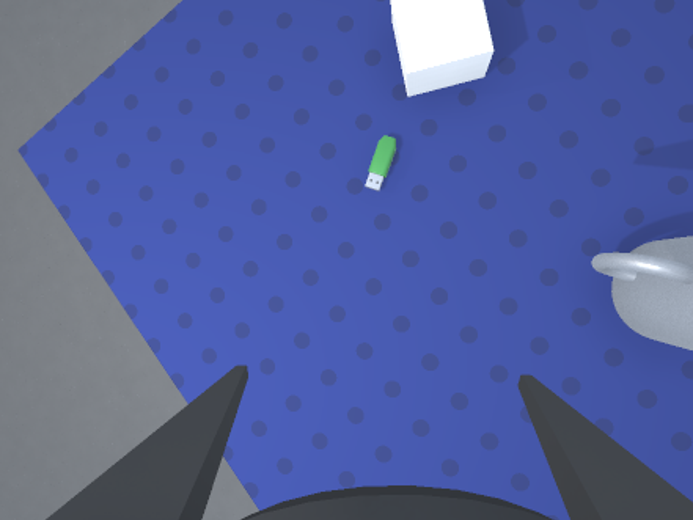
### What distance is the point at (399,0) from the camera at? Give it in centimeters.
About 29.7 cm.

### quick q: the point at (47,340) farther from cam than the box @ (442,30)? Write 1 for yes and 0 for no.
1

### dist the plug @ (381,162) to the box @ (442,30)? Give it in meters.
About 0.102 m.

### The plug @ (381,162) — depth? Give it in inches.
About 12.9 in.

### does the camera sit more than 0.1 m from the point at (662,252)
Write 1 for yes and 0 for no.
1

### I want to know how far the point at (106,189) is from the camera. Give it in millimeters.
About 379 mm.

